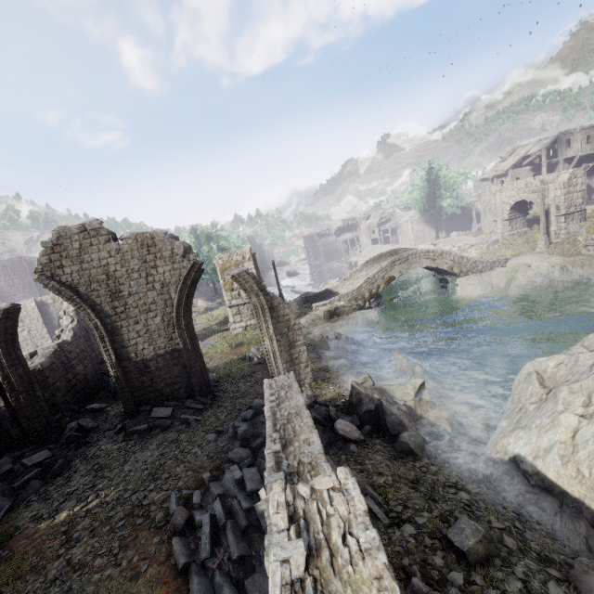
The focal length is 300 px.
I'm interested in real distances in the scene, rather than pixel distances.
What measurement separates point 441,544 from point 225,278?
19.1 meters

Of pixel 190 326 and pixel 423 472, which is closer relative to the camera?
pixel 423 472

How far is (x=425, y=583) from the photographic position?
4.96 metres

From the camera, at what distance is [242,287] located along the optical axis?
12023 millimetres

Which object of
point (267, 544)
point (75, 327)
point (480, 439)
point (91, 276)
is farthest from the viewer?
point (75, 327)

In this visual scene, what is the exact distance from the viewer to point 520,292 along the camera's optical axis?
77.2 ft

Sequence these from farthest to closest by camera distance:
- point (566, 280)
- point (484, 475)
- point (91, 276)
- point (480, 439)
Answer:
point (566, 280) > point (91, 276) > point (480, 439) > point (484, 475)

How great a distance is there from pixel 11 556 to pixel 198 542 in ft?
14.8

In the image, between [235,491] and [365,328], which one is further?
[365,328]

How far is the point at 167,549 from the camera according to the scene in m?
5.91

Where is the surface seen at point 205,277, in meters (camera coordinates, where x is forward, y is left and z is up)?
(39.72, 12.23, 2.54)

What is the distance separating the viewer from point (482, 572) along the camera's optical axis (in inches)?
200

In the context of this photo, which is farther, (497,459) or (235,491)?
(497,459)

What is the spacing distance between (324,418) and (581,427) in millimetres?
6484

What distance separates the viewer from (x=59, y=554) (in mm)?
6266

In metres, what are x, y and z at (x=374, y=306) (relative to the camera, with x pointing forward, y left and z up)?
(26.61, -6.94, -0.87)

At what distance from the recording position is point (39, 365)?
42.9 ft

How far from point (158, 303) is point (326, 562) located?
10644 millimetres

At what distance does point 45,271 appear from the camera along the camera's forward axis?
1020 centimetres

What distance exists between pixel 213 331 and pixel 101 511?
1644 cm

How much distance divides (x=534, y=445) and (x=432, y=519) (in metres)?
3.39

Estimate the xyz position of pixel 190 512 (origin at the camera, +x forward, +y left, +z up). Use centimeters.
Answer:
(663, 237, -482)

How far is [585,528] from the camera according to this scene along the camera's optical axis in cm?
577
